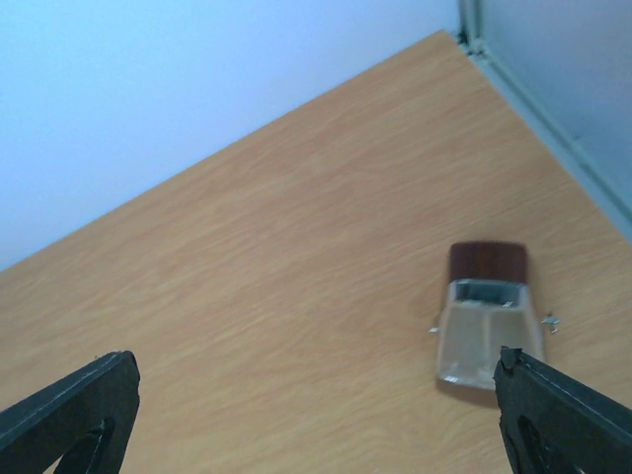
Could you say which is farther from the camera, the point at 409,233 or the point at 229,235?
the point at 229,235

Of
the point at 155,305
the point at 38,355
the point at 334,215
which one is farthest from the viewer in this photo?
the point at 38,355

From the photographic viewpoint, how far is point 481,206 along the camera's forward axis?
1.404ft

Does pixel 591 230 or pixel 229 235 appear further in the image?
pixel 229 235

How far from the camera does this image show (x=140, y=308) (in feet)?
1.821

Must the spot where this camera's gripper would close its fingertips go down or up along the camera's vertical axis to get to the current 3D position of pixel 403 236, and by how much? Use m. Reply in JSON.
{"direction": "up", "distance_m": 0.031}

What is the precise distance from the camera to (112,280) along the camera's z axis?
0.606 m

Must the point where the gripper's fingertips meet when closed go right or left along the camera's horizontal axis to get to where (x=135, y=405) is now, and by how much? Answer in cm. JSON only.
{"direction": "left", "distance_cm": 4.4}

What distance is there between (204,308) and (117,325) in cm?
15.3

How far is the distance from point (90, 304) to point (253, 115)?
39.0cm

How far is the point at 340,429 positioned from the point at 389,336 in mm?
104

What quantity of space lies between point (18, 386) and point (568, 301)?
73.9 cm

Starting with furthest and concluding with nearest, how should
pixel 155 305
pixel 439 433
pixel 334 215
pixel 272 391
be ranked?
pixel 155 305, pixel 334 215, pixel 272 391, pixel 439 433

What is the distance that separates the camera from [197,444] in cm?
43.3

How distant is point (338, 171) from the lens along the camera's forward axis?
0.527 m

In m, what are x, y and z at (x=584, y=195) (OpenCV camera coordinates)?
(0.276, -0.040, 0.391)

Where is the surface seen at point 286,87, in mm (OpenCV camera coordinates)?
(-40, -221, 584)

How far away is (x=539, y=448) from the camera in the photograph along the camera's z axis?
0.259 feet

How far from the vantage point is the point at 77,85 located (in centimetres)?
49.7

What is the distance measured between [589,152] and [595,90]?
0.074 m

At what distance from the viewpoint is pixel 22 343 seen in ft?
2.045

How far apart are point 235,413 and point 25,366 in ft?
1.298

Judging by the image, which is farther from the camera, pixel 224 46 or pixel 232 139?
pixel 232 139

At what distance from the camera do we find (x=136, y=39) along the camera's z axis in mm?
471

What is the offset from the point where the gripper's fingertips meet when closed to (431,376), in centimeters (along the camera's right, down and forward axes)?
(11.3, 10.4, 27.7)

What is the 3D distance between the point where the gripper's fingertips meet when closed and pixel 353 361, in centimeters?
33.0

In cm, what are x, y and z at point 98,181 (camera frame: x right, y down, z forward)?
(-35.2, -8.7, 63.1)
